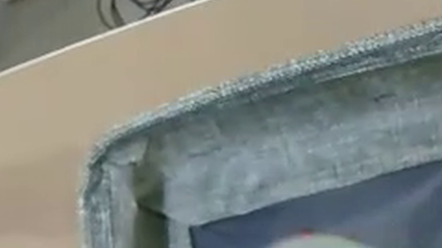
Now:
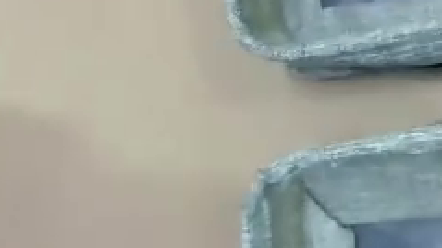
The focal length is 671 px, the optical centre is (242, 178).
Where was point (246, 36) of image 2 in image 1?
out of view
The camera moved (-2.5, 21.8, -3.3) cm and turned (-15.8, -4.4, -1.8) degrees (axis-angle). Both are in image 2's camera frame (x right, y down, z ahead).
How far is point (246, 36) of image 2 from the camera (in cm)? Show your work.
Match in image 1: out of view, so can't triangulate
Estimated depth ~ 32.7 cm
